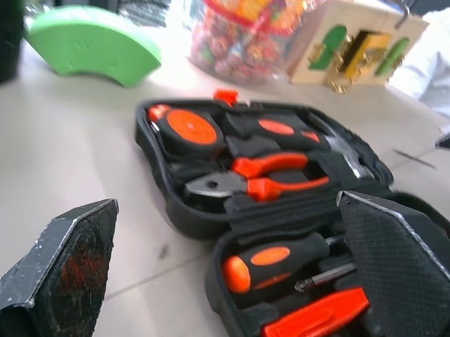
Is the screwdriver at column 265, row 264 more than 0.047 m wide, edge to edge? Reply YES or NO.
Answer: NO.
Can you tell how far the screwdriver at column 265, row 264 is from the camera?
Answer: 19.4 cm.
